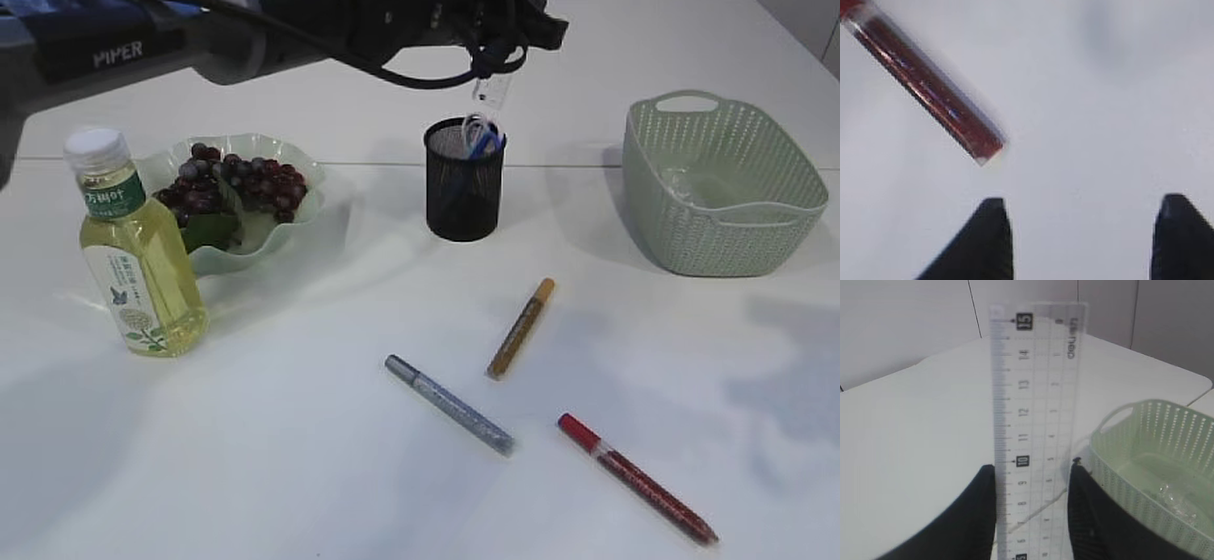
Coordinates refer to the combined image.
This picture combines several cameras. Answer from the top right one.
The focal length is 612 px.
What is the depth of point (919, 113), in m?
0.310
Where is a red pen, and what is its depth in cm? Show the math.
Location: (900, 58)
Edge pixels: (888, 70), (914, 44)
Size in the image = √((914 − 888)² + (70 − 44)²) = 37 px
True size ≈ 1.8 cm
Depth = focal length × true size ÷ size in the image = 612 × 1.8 ÷ 37 = 29.8 cm
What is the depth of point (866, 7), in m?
0.299
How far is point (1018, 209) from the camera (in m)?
0.306
